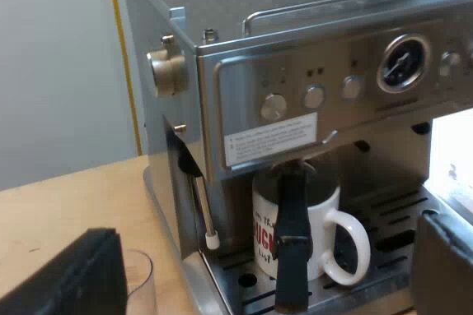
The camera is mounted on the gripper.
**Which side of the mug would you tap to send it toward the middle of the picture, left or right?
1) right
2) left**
1

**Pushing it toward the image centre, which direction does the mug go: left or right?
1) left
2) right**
1

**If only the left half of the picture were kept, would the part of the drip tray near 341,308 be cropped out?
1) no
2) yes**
2

